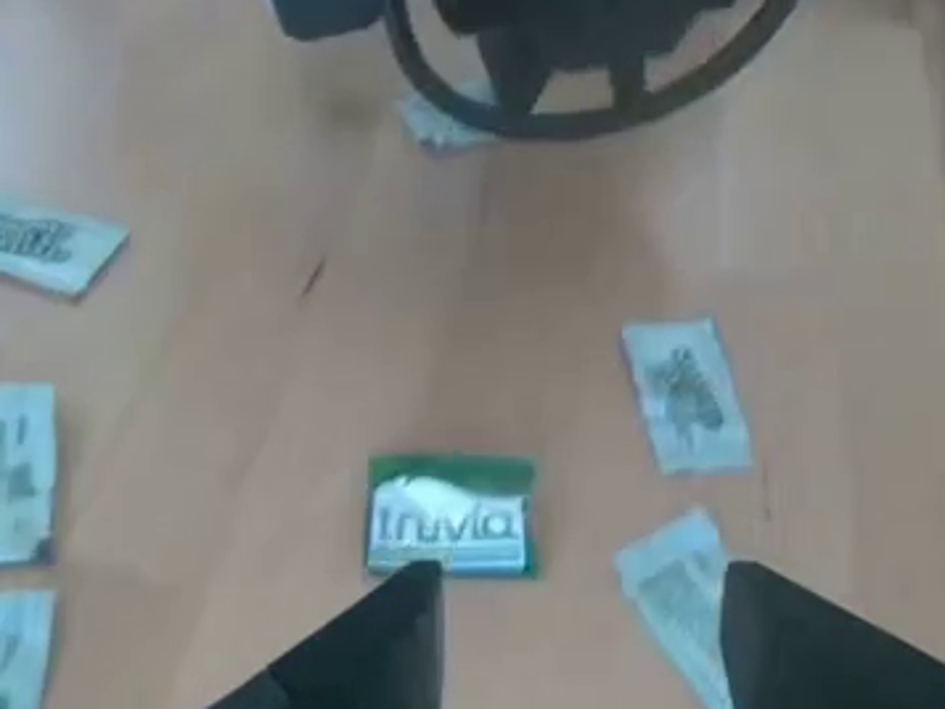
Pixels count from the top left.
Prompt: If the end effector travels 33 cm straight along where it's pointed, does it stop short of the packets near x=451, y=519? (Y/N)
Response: N

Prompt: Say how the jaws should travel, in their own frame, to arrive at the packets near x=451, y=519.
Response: Move 2.3 cm to the left, 4.8 cm down and 14.1 cm forward.

